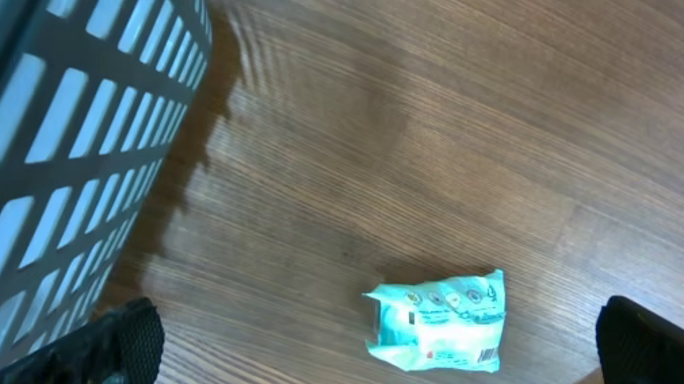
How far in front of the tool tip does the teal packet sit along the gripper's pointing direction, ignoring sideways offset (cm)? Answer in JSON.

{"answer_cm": 16.0}

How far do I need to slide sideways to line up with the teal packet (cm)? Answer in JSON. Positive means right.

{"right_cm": 4.1}

